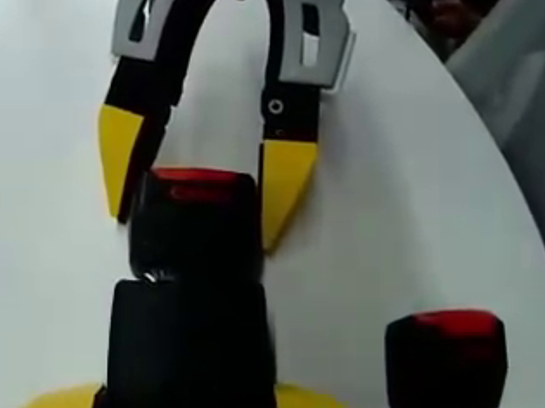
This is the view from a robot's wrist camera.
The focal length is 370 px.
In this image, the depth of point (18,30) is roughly 9.5 in.
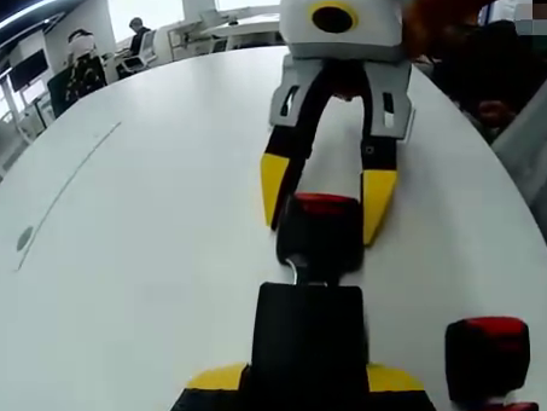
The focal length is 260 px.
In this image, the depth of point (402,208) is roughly 7.2 in.
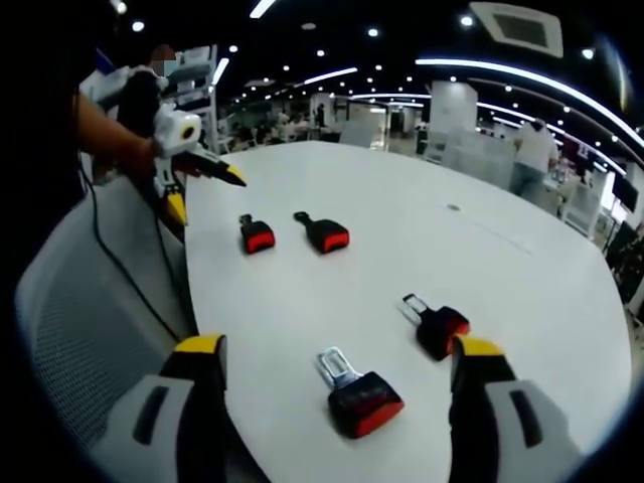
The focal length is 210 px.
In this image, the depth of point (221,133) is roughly 172.9 in.
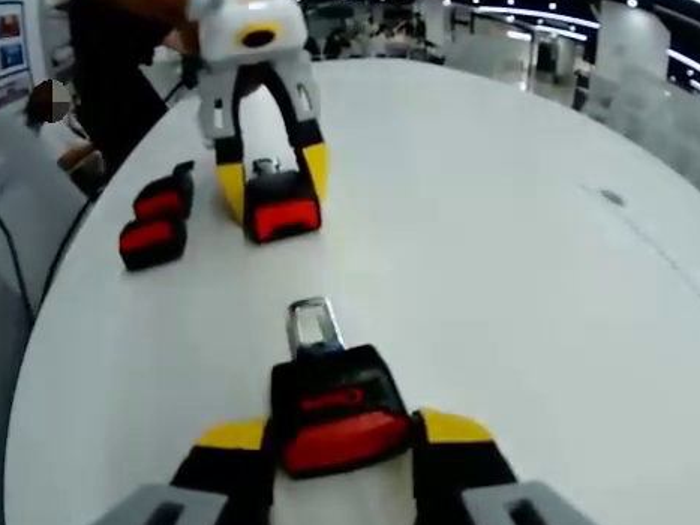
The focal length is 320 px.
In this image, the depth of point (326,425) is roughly 3.8 in.
